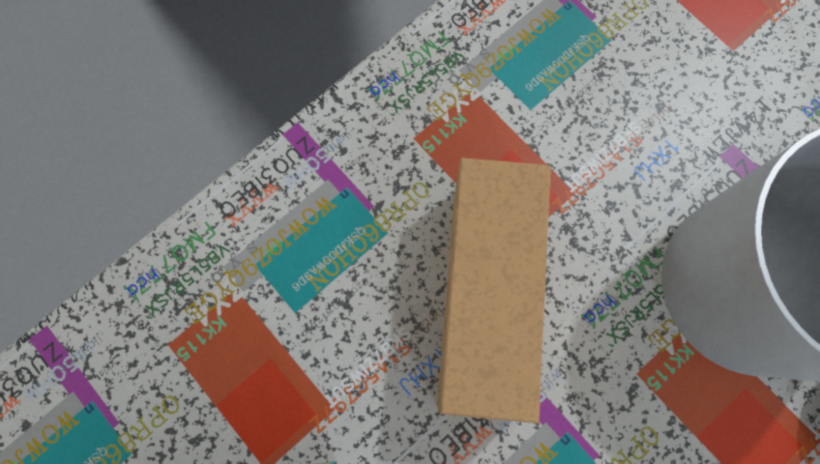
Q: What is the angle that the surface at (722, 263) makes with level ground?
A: 88°
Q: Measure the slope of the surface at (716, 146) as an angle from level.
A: 0°
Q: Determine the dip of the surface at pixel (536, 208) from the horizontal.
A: 0°
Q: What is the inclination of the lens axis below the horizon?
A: 77°
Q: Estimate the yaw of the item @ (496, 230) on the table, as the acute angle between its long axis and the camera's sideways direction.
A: 85°
